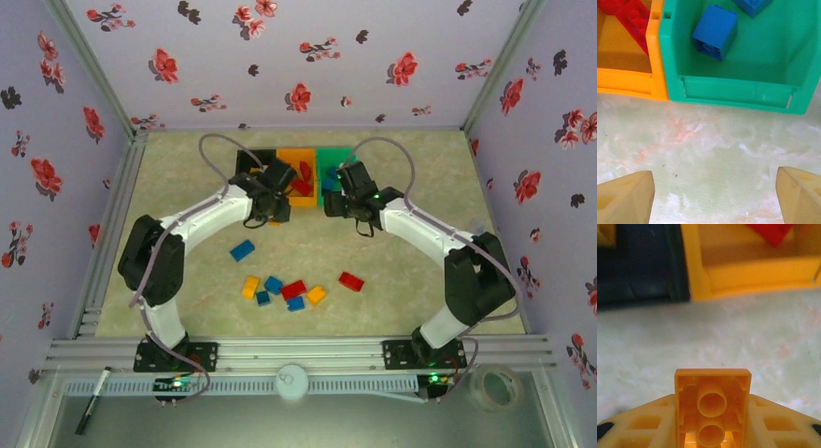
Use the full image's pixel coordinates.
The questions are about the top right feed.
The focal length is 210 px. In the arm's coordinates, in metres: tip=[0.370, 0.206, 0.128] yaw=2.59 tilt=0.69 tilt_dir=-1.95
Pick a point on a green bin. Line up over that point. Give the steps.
Green bin: at (741, 90)
Where the gripper would land: (730, 162)
Gap right in the image: about 0.015 m
Gap up in the image: about 0.060 m
Image right, in the arm's axes = (cos(yaw), sin(yaw)) = (cos(2.59), sin(2.59)) = (-0.852, 0.524)
Image up, in the arm's axes = (-sin(yaw), cos(yaw)) = (-0.524, -0.852)
Move = gap right * image right + gap up * image up = 0.015 * (-0.852, 0.524) + 0.060 * (-0.524, -0.852) = (-0.044, -0.043) m
New position = tip + move = (0.370, 0.206) + (-0.044, -0.043) = (0.326, 0.163) m
Distance to move = sqrt((-0.044)^2 + (-0.043)^2) = 0.062 m
Lined up before the move (within 0.02 m)? 0.062 >= 0.02, so no
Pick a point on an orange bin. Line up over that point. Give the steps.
Orange bin: at (604, 79)
Where the gripper would land: (730, 162)
Gap right in the image: about -0.113 m
Gap up in the image: about 0.079 m
Image right, in the arm's axes = (cos(yaw), sin(yaw)) = (cos(2.59), sin(2.59)) = (-0.852, 0.524)
Image up, in the arm's axes = (-sin(yaw), cos(yaw)) = (-0.524, -0.852)
Move = gap right * image right + gap up * image up = -0.113 * (-0.852, 0.524) + 0.079 * (-0.524, -0.852) = (0.055, -0.127) m
New position = tip + move = (0.370, 0.206) + (0.055, -0.127) = (0.425, 0.079) m
Distance to move = sqrt(0.055^2 + (-0.127)^2) = 0.138 m
Lined up before the move (within 0.02 m)? 0.138 >= 0.02, so no
